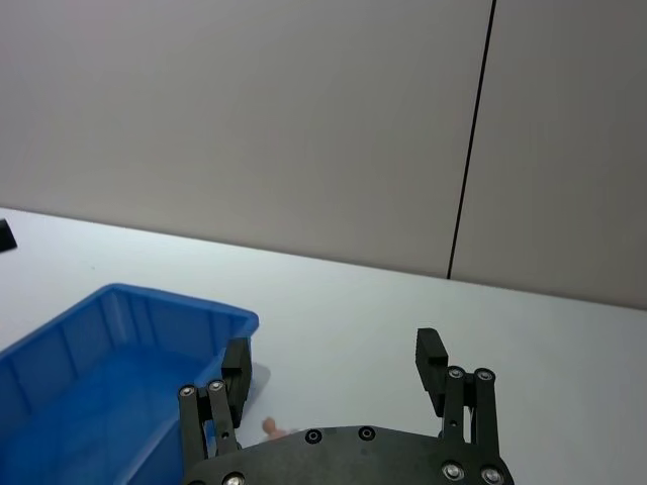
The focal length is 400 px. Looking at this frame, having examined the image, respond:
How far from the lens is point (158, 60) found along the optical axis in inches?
22.77

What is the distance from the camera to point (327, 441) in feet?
0.34

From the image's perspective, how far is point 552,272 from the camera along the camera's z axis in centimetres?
52.6

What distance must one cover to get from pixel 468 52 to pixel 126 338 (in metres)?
0.50

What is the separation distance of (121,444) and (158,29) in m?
0.53

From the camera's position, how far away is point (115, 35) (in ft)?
1.90

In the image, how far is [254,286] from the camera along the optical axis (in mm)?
550

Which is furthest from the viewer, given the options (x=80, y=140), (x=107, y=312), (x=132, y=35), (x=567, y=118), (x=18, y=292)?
(x=80, y=140)

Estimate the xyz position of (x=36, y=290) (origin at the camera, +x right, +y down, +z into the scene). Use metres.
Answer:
(-0.386, 0.064, 0.535)

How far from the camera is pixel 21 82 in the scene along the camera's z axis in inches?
26.06

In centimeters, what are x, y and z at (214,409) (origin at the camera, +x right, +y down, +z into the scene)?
(-3.5, 5.5, 13.0)

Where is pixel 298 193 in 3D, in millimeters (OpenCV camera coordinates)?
(-35, -75, 600)

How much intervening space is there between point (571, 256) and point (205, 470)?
1.779ft

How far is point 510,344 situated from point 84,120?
0.72 metres

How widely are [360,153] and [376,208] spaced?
0.08 meters

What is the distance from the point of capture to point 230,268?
1.946 feet

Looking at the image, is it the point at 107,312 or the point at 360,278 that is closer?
the point at 107,312

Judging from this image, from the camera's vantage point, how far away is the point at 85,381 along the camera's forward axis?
1.245ft

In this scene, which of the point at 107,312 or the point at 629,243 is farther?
the point at 629,243

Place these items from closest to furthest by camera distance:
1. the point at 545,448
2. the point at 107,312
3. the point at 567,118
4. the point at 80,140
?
the point at 545,448 → the point at 107,312 → the point at 567,118 → the point at 80,140

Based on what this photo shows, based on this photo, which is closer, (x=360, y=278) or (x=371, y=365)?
(x=371, y=365)

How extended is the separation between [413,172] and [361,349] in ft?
0.81

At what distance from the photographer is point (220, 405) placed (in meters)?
0.13
